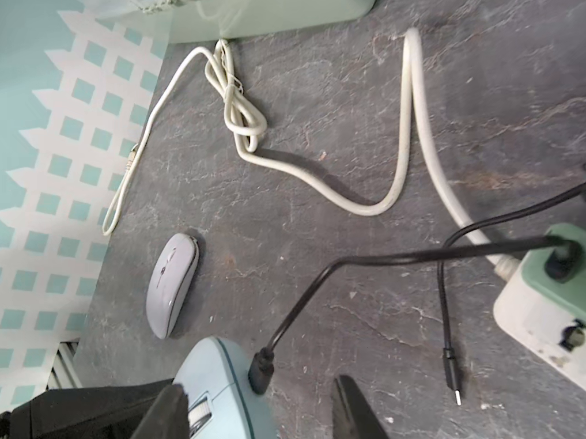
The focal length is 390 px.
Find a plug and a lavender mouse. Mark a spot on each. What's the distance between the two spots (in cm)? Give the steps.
Plug: at (260, 371), depth ~ 14.7 cm
Lavender mouse: at (173, 280), depth ~ 42.3 cm
Difference across the image ~ 9.5 cm
Depth difference = 42.3 - 14.7 = 27.6 cm
Distance = sqrt(difference across the image**2 + depth difference**2) = sqrt(9.5**2 + 27.6**2) = 29.2 cm
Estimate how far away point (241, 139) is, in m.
0.409
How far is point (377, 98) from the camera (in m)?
0.309
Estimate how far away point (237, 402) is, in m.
0.141
